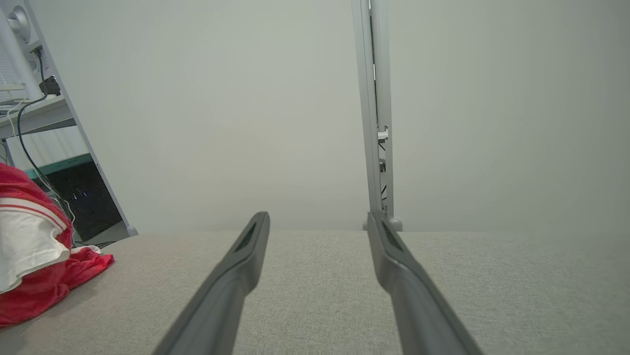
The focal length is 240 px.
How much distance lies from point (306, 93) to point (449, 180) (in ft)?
1.37

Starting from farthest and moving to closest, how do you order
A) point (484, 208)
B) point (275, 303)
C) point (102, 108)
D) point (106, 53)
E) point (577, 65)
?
point (102, 108)
point (106, 53)
point (484, 208)
point (577, 65)
point (275, 303)

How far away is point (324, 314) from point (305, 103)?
20.24 inches

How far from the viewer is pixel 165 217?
2.967 feet

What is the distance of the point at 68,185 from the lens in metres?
1.44

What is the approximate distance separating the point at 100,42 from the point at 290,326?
3.109 feet

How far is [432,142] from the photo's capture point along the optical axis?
0.58 meters

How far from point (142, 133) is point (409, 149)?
32.24 inches

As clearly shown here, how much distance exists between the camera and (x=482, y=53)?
485mm

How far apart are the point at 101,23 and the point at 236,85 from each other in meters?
0.44

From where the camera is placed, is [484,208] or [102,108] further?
[102,108]

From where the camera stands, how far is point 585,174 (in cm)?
50.7

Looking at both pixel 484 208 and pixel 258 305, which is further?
pixel 484 208

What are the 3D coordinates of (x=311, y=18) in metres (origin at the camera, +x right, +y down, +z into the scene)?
(-0.008, -0.403, 0.542)

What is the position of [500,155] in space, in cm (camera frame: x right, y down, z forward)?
(42.6, -9.7, 54.7)

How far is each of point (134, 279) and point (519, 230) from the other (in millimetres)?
841

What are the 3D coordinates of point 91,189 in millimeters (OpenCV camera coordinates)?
(-1491, -52, 1576)

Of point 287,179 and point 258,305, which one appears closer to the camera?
point 258,305

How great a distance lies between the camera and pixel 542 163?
52.7 cm

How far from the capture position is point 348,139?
2.056 ft

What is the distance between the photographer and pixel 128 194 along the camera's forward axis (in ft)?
2.97

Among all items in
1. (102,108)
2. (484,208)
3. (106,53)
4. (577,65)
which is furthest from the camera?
(102,108)

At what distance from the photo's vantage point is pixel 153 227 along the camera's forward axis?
0.94 metres
